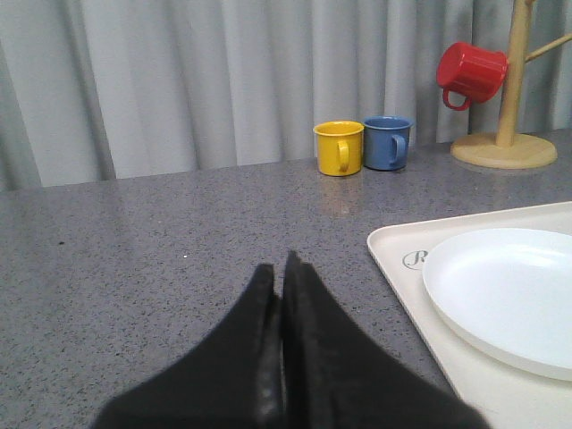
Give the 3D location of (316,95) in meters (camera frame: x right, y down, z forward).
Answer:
(0.050, -0.165, 0.726)

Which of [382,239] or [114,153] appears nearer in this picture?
[382,239]

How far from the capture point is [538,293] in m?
0.378

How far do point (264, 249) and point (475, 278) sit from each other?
21.2cm

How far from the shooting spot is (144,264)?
47.3 cm

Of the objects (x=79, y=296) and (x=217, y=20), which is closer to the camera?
(x=79, y=296)

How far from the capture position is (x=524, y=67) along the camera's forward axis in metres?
0.647

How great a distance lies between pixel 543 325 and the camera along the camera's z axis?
341mm

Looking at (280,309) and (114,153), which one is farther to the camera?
(114,153)

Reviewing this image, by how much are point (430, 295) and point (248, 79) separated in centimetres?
46.7

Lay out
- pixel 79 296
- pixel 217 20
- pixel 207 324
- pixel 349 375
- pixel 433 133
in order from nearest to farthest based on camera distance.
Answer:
pixel 349 375, pixel 207 324, pixel 79 296, pixel 217 20, pixel 433 133

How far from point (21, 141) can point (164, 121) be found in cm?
22.7

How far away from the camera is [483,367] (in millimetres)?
309

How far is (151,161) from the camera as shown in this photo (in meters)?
0.725

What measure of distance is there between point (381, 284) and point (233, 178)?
0.355 m

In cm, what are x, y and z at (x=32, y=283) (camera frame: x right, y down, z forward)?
(-26.0, 9.1, 45.3)

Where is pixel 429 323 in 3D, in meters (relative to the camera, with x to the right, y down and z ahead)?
(0.115, 0.104, 0.356)

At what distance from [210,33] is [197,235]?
33.1cm

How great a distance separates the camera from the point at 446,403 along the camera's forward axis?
5.9cm

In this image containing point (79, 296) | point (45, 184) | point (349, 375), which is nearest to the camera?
point (349, 375)

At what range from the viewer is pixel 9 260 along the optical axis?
502mm

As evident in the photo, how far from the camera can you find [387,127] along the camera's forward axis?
2.287ft

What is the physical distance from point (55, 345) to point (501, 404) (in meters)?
0.338
